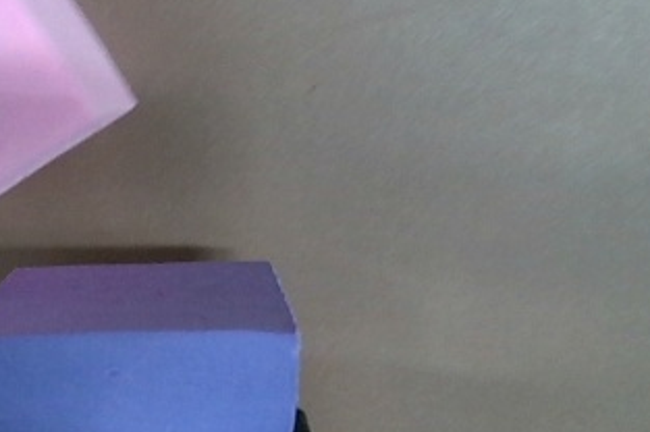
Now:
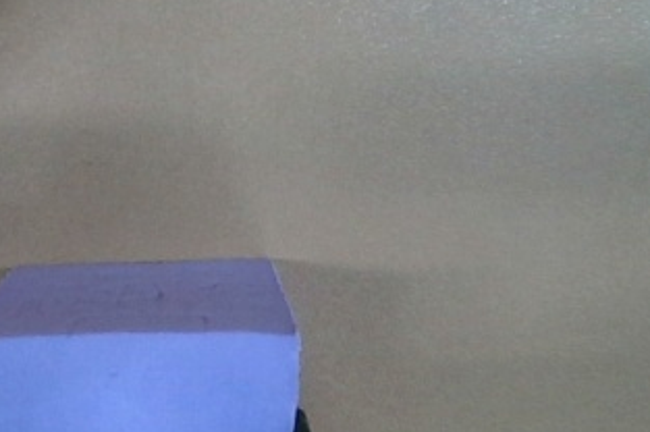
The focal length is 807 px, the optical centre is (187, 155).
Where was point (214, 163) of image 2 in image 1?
[387, 312]
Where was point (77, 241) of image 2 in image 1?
hidden
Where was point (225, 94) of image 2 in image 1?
[408, 257]
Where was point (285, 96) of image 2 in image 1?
[458, 268]
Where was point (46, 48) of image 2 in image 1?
[264, 191]
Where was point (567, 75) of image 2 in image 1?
out of view
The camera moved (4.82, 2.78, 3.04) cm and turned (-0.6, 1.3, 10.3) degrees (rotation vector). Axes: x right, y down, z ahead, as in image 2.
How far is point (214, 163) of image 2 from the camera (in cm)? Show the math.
Same point in image 1: (387, 312)
Lens distortion: small
Corrected for the turn = (387, 312) rotated by (0.6, -1.3, -10.3) degrees = (391, 266)
Disparity in x = 391 - 214 = 177 px
Pixels from centre = 391 - 187 = 204 px
Depth = (focal length · move right - pixels from centre · move ahead) / disparity = (807 · 4.82 - 204 · 3.04) / 177 = (3889.74 - 620.16) / 177 = 3269.58 / 177 = 18.5 cm
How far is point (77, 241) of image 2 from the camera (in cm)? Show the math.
Same point in image 1: hidden, so can't triangulate
Depth by eye ≈ 18.7 cm
